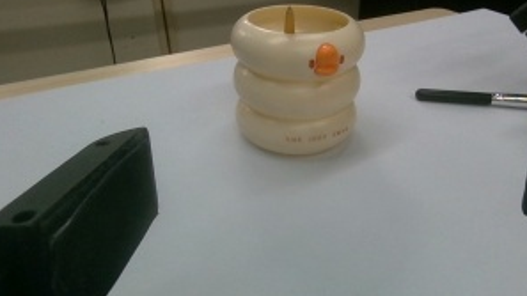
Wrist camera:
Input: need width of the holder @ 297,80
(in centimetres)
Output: 9.5 cm
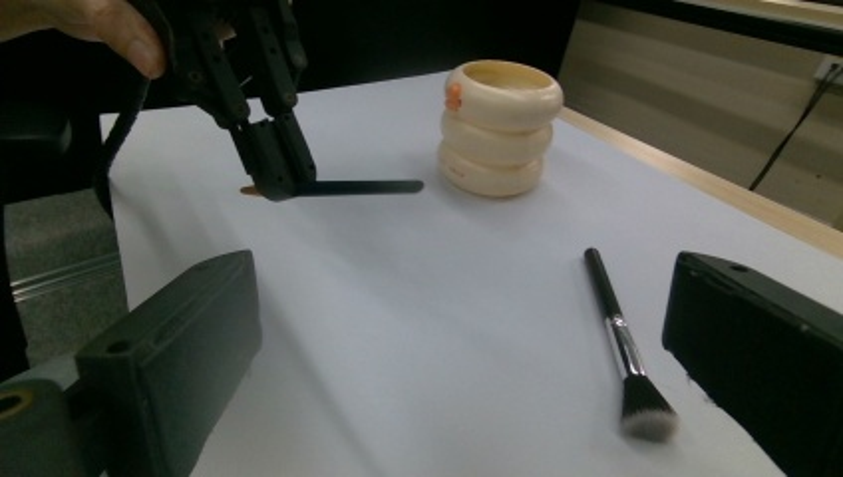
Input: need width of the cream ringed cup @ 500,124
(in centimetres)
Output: 9.3 cm
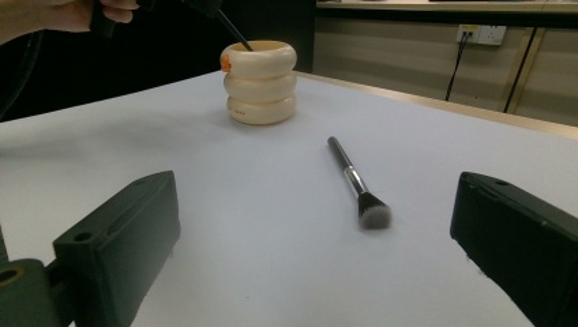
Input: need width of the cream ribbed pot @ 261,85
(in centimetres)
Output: 9.8 cm
